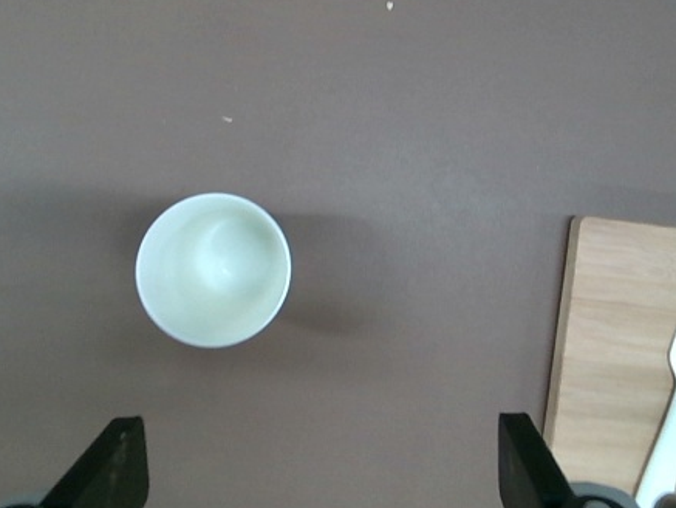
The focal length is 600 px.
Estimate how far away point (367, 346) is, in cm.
37.9
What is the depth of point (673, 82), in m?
0.39
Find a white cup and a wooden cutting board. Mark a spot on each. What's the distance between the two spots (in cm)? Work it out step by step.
White cup: at (214, 260), depth ≈ 36.3 cm
Wooden cutting board: at (633, 279), depth ≈ 37.5 cm
Offset in the image plane ≈ 26.1 cm
Depth offset = 37.5 - 36.3 = 1.2 cm
Straight-line distance = sqrt(offset in the image plane^2 + depth offset^2) = sqrt(26.1^2 + 1.2^2) = 26.1 cm
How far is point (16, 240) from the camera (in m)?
0.37
